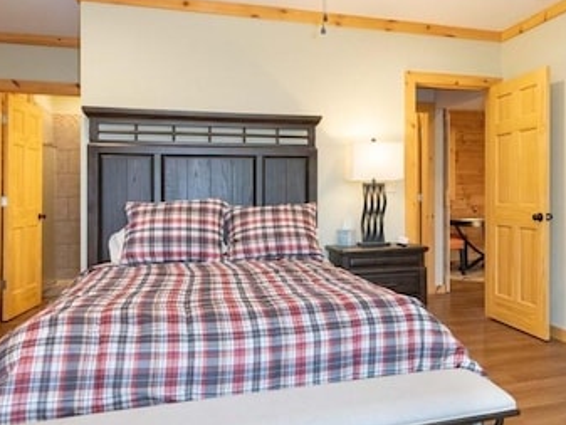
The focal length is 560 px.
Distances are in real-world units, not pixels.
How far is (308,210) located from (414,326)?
192cm

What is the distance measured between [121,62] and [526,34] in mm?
3226

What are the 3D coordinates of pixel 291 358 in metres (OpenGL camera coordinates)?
(0.03, -0.52, -1.96)

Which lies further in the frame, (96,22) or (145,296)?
(96,22)

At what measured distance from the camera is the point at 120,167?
4198 mm

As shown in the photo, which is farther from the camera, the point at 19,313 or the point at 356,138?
the point at 19,313

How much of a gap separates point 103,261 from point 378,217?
2114 mm

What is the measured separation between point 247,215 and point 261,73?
127cm

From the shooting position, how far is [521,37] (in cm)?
466

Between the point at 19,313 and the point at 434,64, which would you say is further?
the point at 19,313

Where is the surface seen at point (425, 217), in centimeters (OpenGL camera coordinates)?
(167, -6, -639)

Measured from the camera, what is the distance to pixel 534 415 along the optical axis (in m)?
2.67

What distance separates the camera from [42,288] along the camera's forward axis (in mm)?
6639

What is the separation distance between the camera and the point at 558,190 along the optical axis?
166 inches

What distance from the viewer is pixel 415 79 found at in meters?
4.72

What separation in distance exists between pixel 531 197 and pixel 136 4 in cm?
329

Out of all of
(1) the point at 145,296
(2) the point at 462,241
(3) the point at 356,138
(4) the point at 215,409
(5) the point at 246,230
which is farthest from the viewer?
(2) the point at 462,241

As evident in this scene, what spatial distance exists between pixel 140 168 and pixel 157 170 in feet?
0.39

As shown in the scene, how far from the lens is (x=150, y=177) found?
4.21 meters

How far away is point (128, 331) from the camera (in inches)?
75.6

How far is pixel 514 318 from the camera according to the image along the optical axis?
4493 millimetres

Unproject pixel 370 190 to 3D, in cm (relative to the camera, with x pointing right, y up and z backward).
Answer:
(72, 17, -454)

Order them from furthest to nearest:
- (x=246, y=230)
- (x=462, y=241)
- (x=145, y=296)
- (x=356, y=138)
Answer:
(x=462, y=241)
(x=356, y=138)
(x=246, y=230)
(x=145, y=296)
